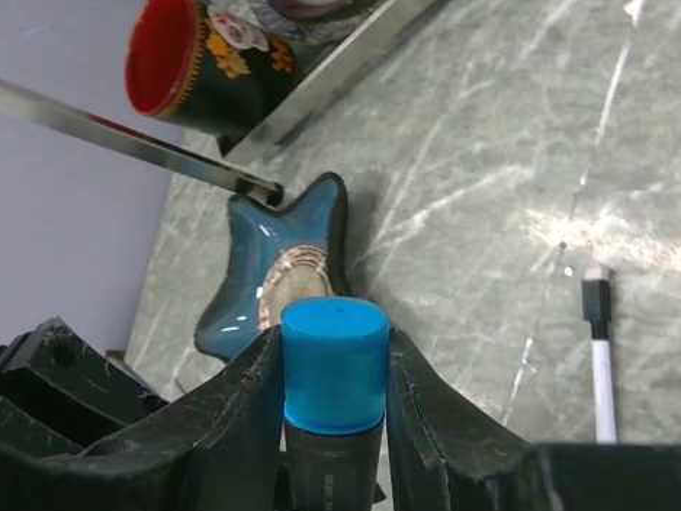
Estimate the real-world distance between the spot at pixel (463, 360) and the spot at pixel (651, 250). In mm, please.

132

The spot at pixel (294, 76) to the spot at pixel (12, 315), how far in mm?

424

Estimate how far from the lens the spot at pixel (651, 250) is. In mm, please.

302

